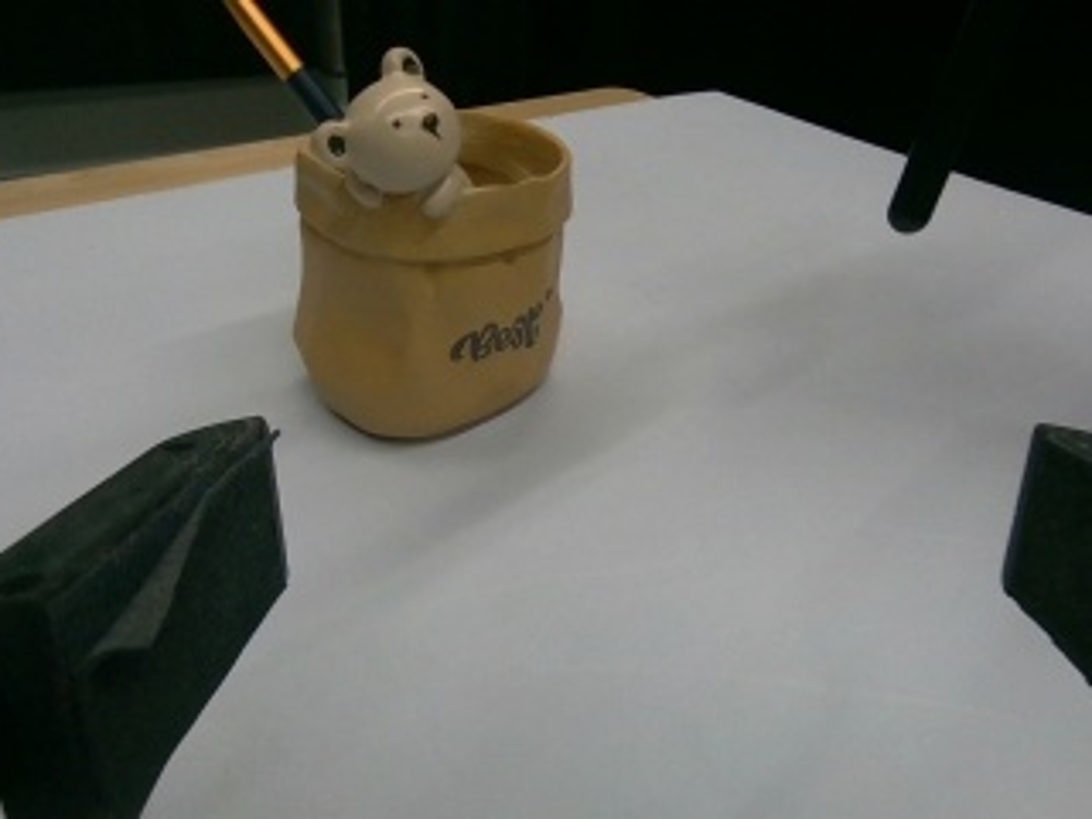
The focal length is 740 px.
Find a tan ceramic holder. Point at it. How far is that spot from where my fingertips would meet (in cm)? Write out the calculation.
Where the fingertips would meet: pixel (630, 459), depth: about 11.4 cm
Tan ceramic holder: pixel (428, 312), depth: about 19.9 cm
Forward = object depth - fingertip depth = 19.9 - 11.4 = 8.5 cm
Right of the fingertips: about -4.7 cm
Down from the fingertips: about -3.4 cm
Straight-line distance = sqrt(forward^2 + right^2 + down^2) = sqrt(8.5^2 + (-4.7)^2 + (-3.4)^2) = 10.3 cm
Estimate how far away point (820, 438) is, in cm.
25.0
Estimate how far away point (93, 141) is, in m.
1.434
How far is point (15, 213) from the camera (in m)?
0.355
